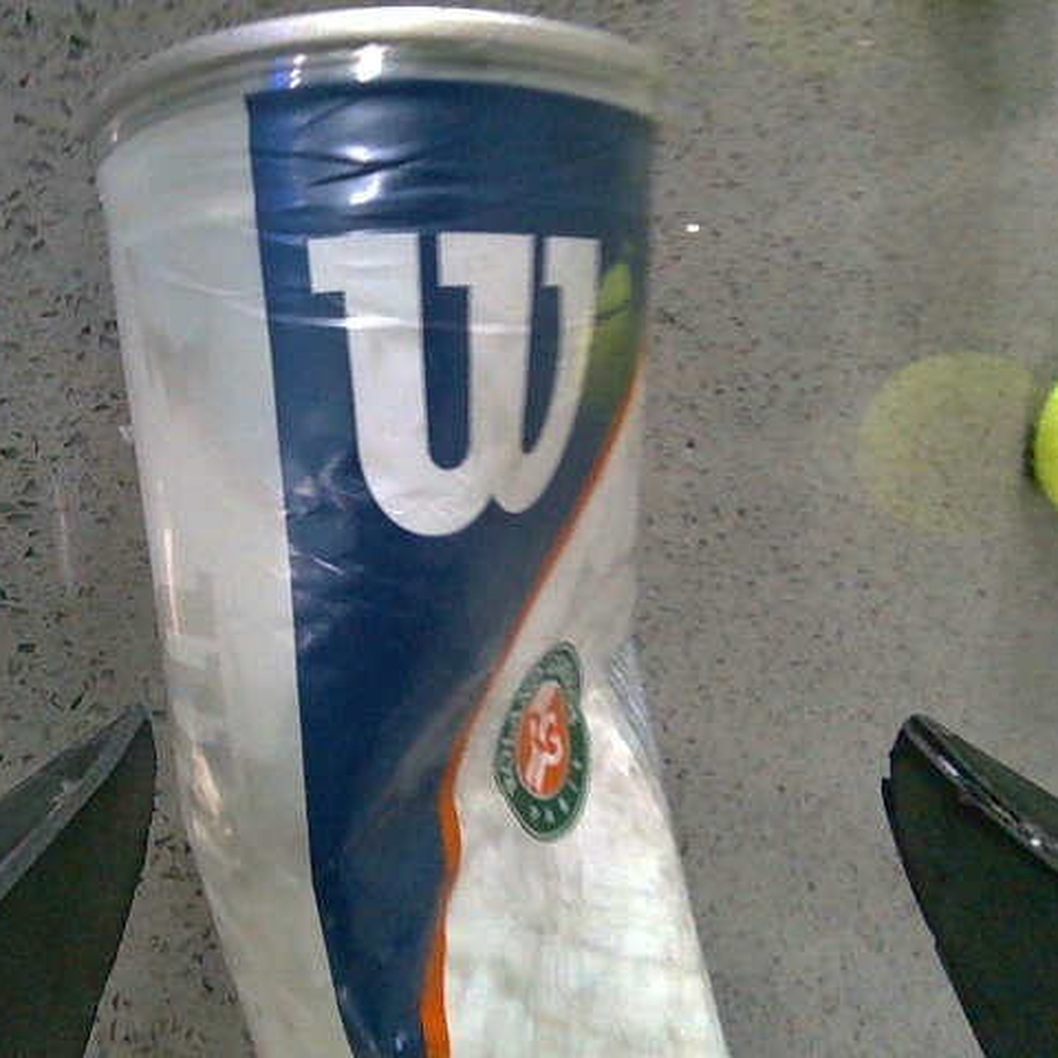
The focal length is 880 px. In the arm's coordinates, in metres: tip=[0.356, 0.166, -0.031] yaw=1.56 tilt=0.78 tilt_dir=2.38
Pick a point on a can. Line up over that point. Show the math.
Can: pixel (349, 629)
Where the gripper would land: (504, 736)
Gap right in the image ≈ -0.023 m
Gap up in the image ≈ 0.013 m
Image right, in the arm's axes = (cos(yaw), sin(yaw)) = (cos(1.56), sin(1.56)) = (0.011, 1.000)
Image up, in the arm's axes = (-sin(yaw), cos(yaw)) = (-1.000, 0.011)
Move = gap right × image right + gap up × image up = -0.023 × (0.011, 1.000) + 0.013 × (-1.000, 0.011) = (-0.013, -0.023) m
Goal = tip + move = (0.356, 0.166) + (-0.013, -0.023) = (0.343, 0.143) m
Distance to move = √((-0.013)² + (-0.023)²) = 0.026 m
Lined up before moving (within 0.02 m)? 0.026 ≥ 0.02, so no
